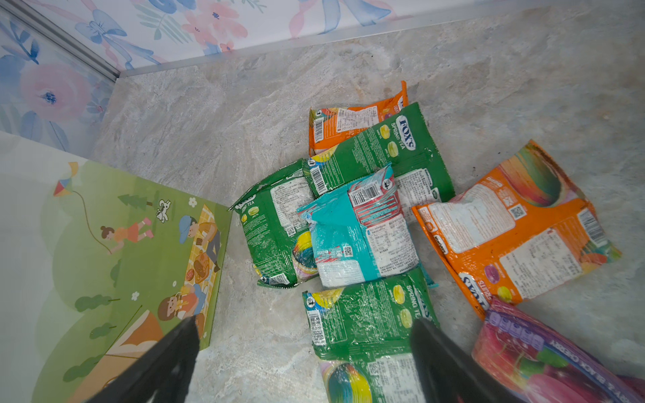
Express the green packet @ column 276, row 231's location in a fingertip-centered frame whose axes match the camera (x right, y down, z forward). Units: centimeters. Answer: [-4.0, -1.0, 22.6]
